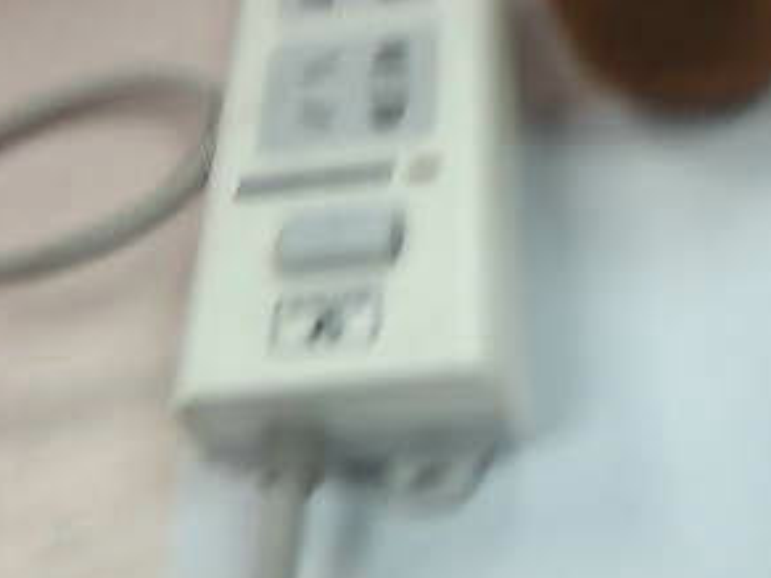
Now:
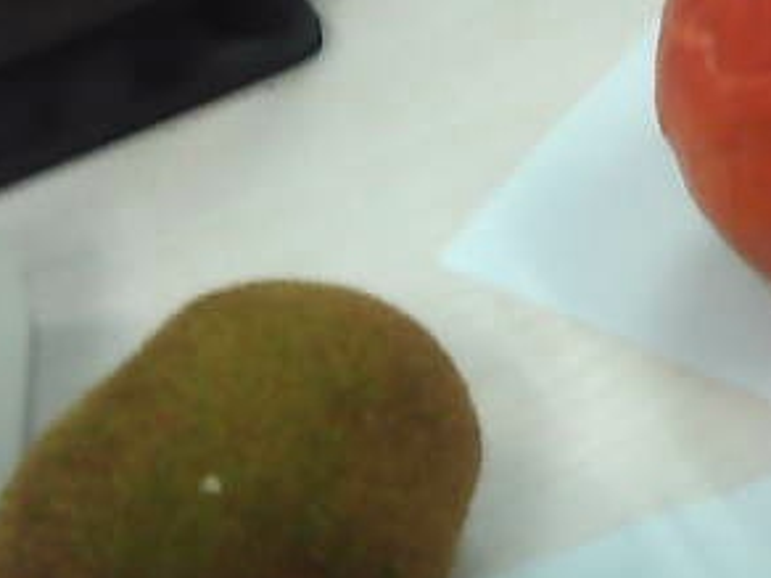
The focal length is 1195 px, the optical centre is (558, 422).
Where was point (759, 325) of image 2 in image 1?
out of view
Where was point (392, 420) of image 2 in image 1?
out of view
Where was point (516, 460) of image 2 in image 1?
out of view
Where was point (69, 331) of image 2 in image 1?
out of view
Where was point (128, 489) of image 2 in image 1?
out of view
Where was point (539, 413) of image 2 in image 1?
out of view
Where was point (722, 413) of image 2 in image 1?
out of view
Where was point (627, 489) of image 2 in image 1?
out of view
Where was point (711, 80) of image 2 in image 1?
out of view
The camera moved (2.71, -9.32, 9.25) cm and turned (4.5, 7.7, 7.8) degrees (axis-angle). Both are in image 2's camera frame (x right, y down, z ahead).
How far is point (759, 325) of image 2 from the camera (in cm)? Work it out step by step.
Match in image 1: out of view, so can't triangulate
Depth ~ 21.5 cm
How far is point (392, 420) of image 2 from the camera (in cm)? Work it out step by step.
Match in image 1: out of view, so can't triangulate
Depth ~ 15.6 cm
